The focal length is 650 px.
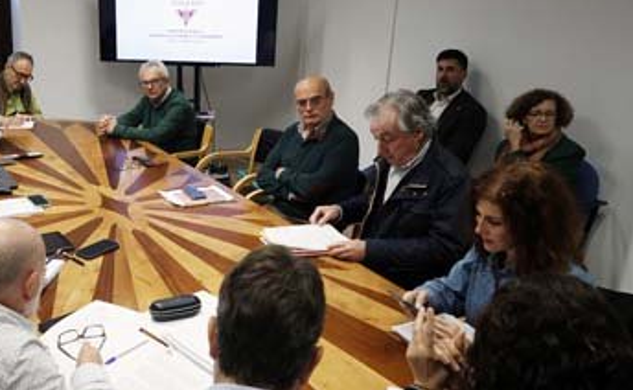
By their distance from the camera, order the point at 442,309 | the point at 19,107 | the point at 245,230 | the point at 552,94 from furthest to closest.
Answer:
the point at 19,107, the point at 552,94, the point at 245,230, the point at 442,309

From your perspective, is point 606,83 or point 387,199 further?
point 606,83

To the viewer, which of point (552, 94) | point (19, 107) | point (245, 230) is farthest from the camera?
point (19, 107)

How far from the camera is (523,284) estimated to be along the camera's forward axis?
123 cm

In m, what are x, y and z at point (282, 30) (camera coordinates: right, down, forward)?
(-0.36, -1.57, 6.31)

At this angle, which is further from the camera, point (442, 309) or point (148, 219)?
point (148, 219)

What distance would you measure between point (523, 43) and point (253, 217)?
2.38 meters

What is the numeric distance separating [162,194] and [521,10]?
256 cm

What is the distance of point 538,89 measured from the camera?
3.96 m

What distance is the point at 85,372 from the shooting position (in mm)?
1283

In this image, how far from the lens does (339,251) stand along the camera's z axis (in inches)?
90.4

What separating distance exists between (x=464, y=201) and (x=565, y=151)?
4.59 ft

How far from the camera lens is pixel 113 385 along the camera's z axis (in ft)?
4.27

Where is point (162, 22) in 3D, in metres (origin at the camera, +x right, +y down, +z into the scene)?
(-1.34, -1.49, 5.50)

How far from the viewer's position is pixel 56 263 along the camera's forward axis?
194 centimetres

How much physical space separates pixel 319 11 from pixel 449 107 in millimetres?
1955

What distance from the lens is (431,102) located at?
4634 millimetres

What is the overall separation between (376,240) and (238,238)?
1.61ft

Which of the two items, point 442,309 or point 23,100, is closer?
point 442,309

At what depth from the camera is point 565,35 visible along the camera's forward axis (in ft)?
13.2

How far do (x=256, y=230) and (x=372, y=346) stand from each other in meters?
0.86

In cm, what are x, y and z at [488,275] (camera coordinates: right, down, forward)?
(46, 22, 197)

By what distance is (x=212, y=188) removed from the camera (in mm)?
2965
